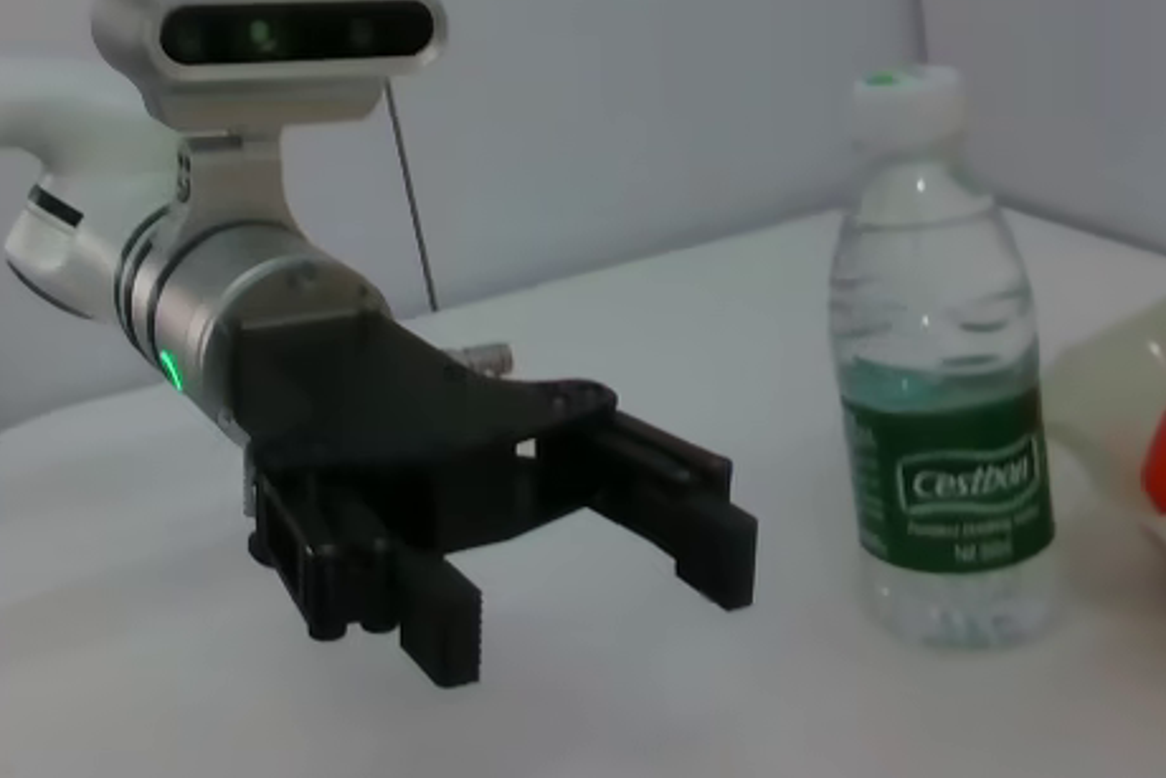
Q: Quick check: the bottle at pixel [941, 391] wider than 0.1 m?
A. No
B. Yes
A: A
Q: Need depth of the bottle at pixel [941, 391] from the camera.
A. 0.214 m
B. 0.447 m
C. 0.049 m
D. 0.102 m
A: B
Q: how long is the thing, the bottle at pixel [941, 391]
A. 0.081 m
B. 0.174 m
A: B
